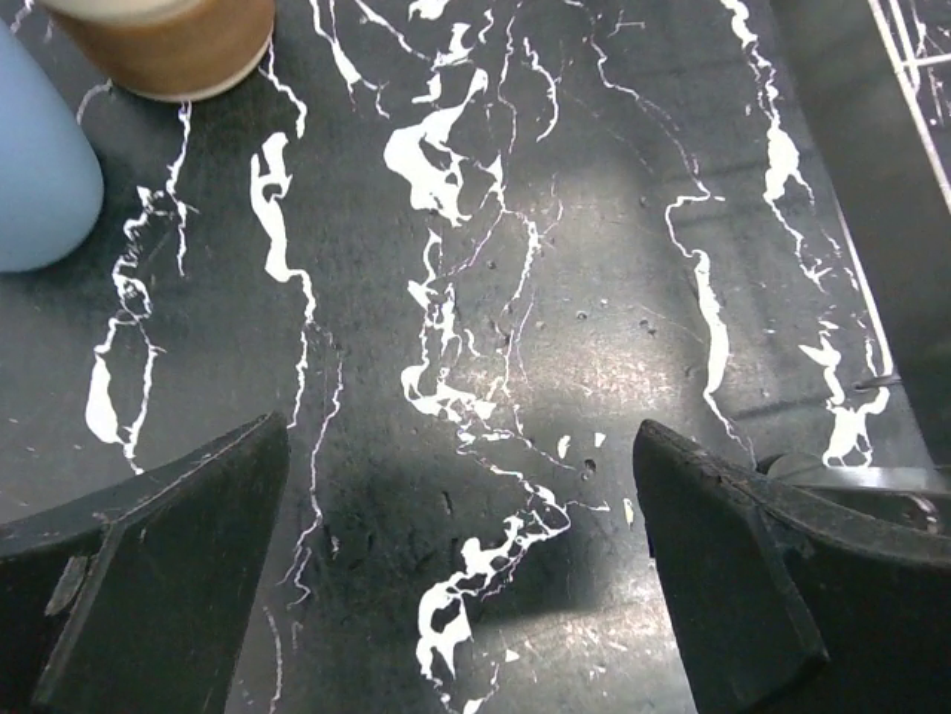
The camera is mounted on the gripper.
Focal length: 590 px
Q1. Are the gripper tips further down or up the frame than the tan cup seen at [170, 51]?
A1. down

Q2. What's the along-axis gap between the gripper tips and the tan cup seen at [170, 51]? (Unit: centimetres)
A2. approx. 9.8 cm

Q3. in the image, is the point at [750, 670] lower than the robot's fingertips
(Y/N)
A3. Y

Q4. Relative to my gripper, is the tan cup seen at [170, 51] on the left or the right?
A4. left

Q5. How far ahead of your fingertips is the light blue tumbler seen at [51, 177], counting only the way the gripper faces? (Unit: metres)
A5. approx. 0.059 m

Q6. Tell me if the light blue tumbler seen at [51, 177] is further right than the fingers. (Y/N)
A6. N

